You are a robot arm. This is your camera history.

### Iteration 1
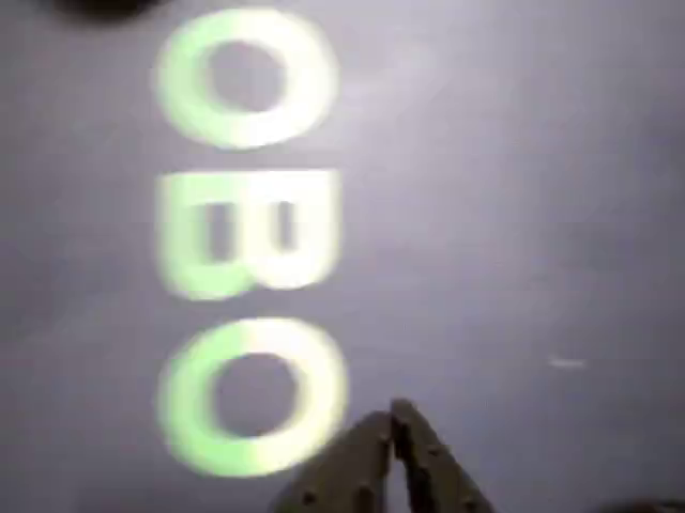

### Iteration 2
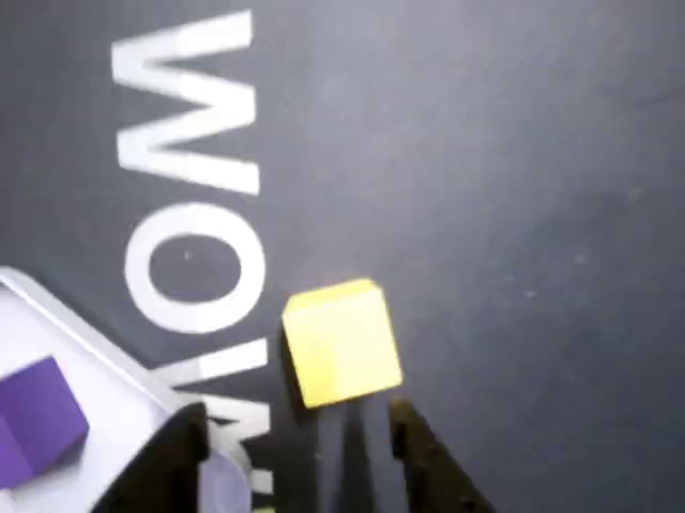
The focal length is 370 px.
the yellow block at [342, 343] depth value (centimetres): 10.5
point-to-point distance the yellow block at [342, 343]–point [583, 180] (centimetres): 10.1
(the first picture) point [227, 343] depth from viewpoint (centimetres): 9.6
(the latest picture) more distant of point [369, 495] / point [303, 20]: point [369, 495]
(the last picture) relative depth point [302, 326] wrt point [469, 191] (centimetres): -2.1
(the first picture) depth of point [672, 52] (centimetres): 13.0
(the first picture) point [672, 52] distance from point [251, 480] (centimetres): 19.8
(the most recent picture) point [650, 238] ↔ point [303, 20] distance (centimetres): 14.2
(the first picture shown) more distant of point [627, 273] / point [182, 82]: point [627, 273]
